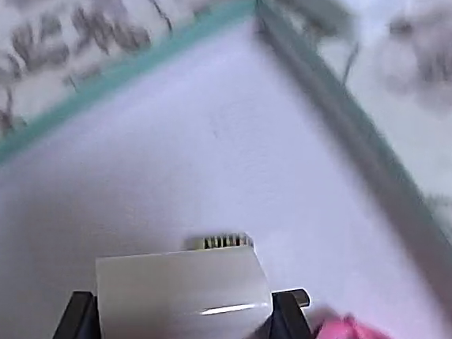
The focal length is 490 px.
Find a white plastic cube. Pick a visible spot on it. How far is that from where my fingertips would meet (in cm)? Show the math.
Where the fingertips would meet: pixel (181, 311), depth ≈ 12.9 cm
White plastic cube: pixel (181, 336), depth ≈ 11.2 cm
Ahead = object depth - fingertip depth = 11.2 - 12.9 = -1.7 cm
Right of the fingertips ≈ 0.0 cm
Down from the fingertips ≈ 0.1 cm
Distance = √(ahead² + right² + down²) = √((-1.7)² + 0.0² + 0.1²) = 1.7 cm
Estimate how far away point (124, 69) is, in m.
0.24
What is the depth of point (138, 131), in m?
0.25
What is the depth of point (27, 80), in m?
0.30
